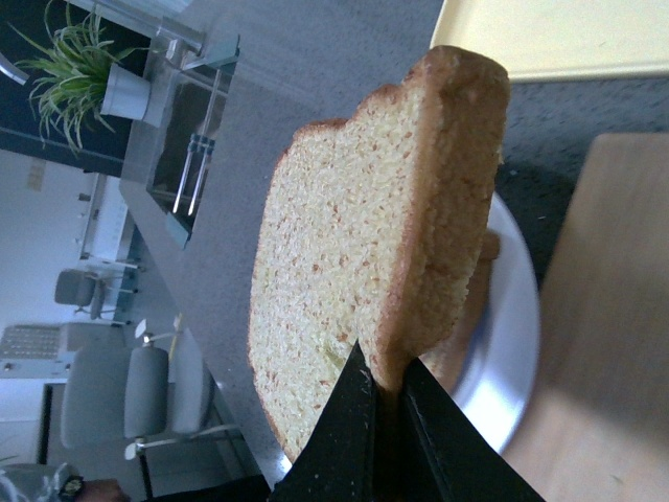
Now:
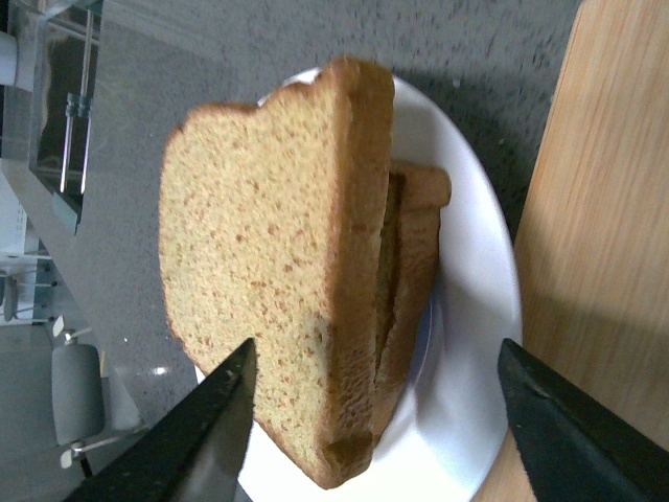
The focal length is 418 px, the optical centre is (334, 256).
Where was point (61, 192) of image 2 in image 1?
[174, 213]
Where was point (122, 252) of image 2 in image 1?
[227, 268]
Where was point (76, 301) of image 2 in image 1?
[177, 305]
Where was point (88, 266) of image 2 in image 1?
[192, 276]
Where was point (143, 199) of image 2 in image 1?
[252, 227]
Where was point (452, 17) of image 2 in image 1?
[514, 129]
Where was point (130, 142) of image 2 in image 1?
[245, 180]
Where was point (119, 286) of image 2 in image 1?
[221, 295]
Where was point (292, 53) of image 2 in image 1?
hidden
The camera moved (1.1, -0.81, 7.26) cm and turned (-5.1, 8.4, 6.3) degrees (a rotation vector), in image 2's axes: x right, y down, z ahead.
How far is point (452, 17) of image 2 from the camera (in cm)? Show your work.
In image 1: (514, 129)
Lens distortion: small
With the camera's turn undone = (514, 129) rotated by (5.1, -8.4, -6.3) degrees = (433, 79)
Disparity in y = 79 - 17 = 62 px
Pixels from centre = 79 - 256 = -177 px
Depth = (focal length * move down - pixels from centre * move ahead) / disparity = (418 * (-0.81) - (-177) * 7.26) / 62 = (-338.58 - (-1285.02)) / 62 = 946.44 / 62 = 15.3 cm
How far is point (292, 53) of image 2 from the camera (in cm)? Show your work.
In image 1: hidden, so can't triangulate
Depth by eye: about 22.7 cm
